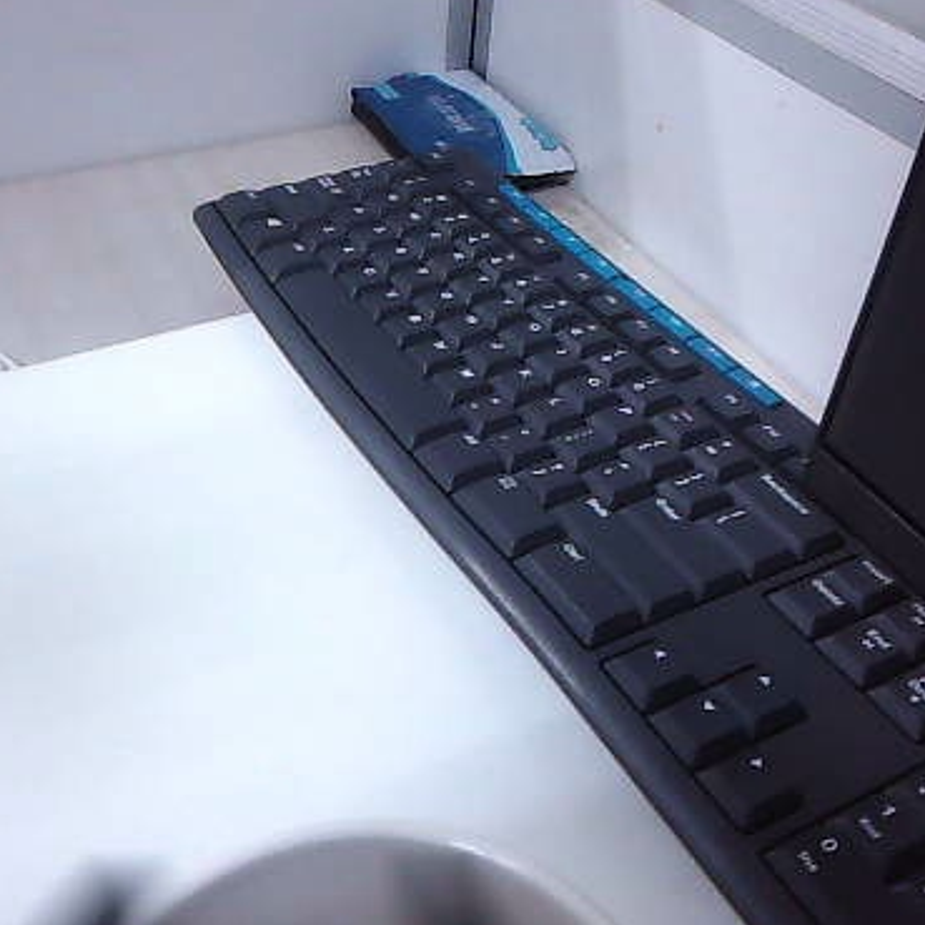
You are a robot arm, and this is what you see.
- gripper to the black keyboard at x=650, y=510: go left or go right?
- Right.
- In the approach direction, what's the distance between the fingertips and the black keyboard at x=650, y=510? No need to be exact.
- 23 cm.
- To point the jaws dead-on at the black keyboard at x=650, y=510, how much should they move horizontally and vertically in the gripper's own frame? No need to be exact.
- Right by 9 cm, down by 13 cm.
